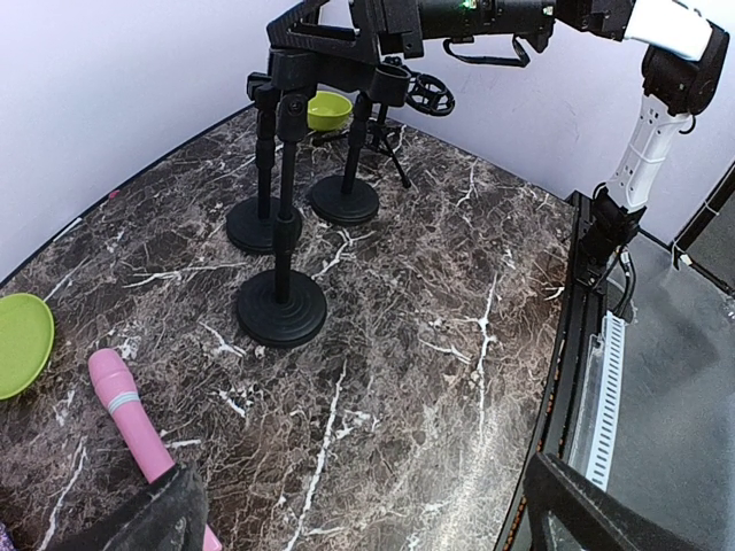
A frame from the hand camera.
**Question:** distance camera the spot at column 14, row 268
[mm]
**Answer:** 442 millimeters

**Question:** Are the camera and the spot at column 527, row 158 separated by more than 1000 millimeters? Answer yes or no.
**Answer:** No

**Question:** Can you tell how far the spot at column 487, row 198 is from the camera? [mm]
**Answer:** 697 millimeters

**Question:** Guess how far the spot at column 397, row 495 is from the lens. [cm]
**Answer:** 35.4 centimeters

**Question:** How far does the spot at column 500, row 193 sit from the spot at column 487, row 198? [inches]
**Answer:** 1.7 inches

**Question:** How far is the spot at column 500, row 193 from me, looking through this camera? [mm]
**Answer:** 718 millimeters

